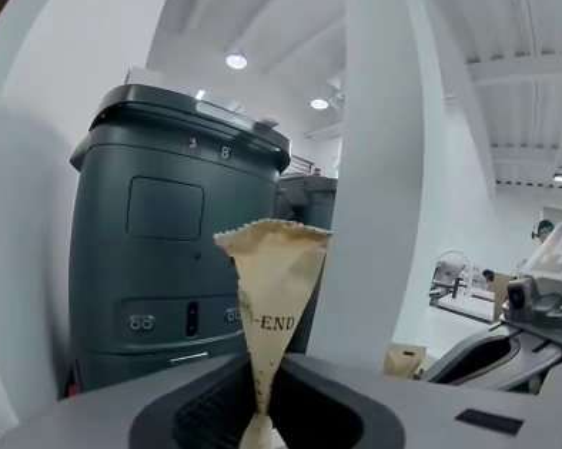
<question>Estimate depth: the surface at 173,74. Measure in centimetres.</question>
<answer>approx. 423.0 centimetres</answer>
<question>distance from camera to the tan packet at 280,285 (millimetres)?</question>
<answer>approx. 90 millimetres</answer>
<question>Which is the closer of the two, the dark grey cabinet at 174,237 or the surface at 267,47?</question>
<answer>the dark grey cabinet at 174,237</answer>
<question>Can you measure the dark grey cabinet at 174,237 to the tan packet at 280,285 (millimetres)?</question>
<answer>approx. 401 millimetres</answer>
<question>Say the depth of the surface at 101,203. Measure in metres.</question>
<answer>approx. 0.341 metres</answer>
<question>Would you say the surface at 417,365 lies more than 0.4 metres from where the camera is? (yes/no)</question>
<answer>no</answer>
